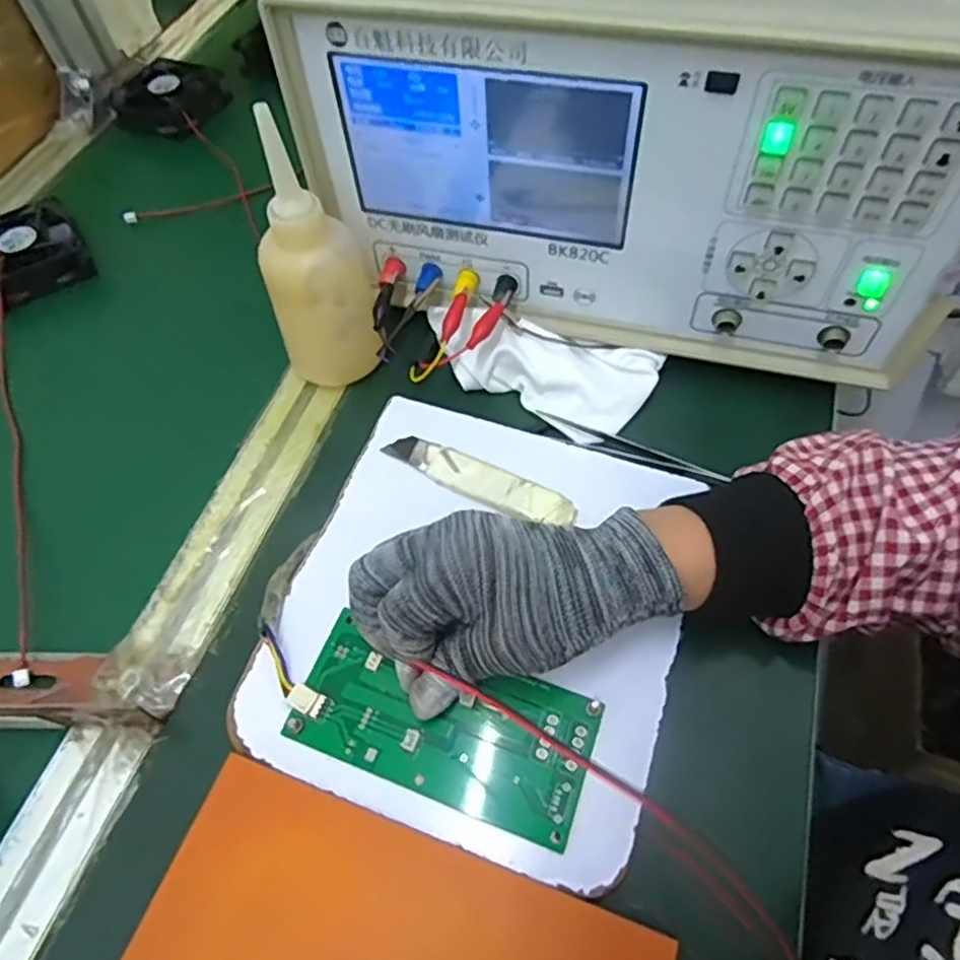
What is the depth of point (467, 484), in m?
0.371
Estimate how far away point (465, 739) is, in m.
0.304
